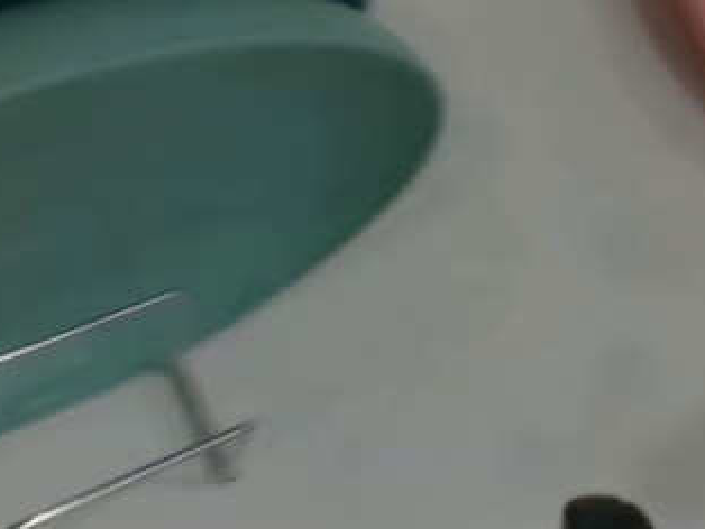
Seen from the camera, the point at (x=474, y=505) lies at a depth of 17 inches.
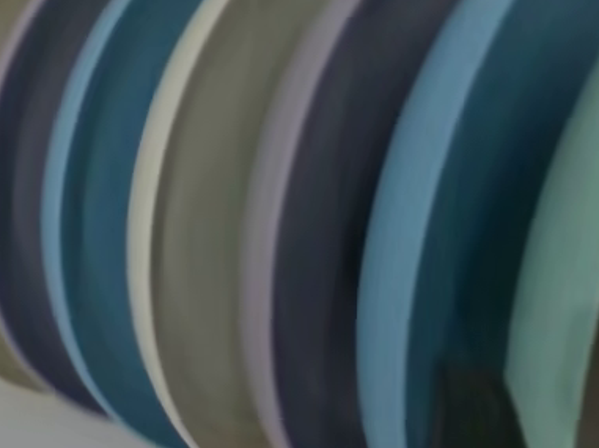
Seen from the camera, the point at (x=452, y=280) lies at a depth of 9 inches.
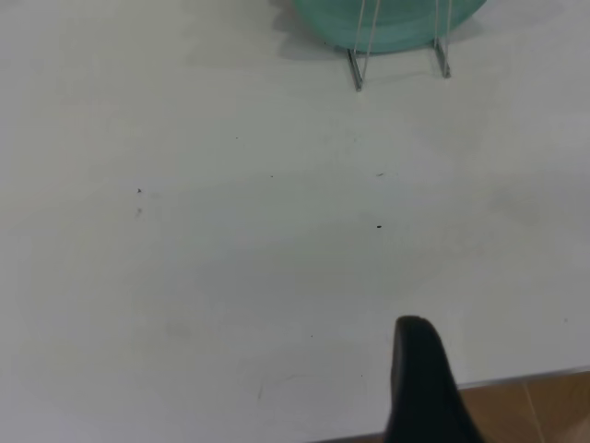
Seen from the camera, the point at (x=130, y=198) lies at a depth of 20 inches.
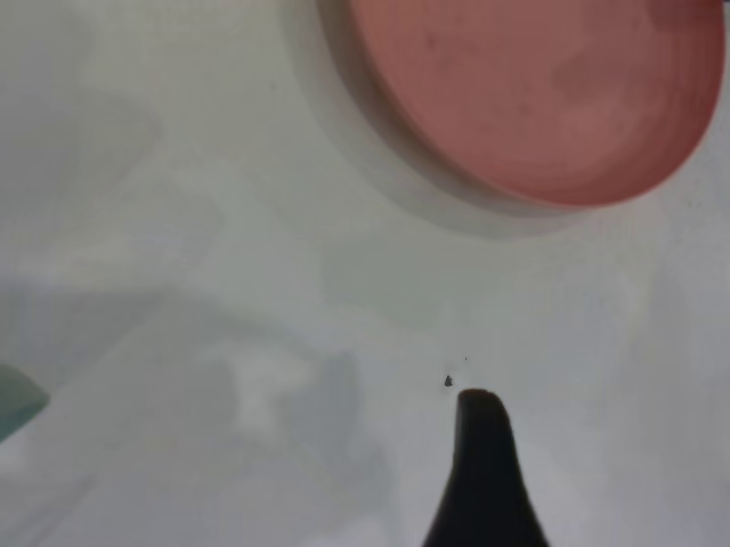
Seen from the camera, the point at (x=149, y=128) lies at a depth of 10 inches.
